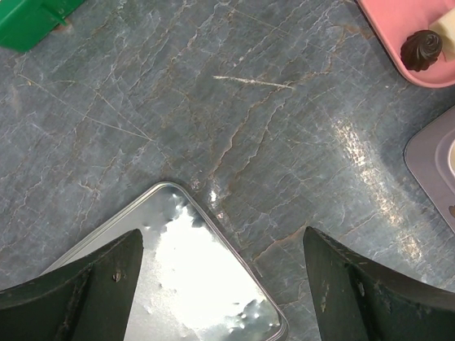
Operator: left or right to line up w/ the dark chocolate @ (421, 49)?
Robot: right
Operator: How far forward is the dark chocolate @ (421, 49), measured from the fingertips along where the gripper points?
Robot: approx. 6.2 inches
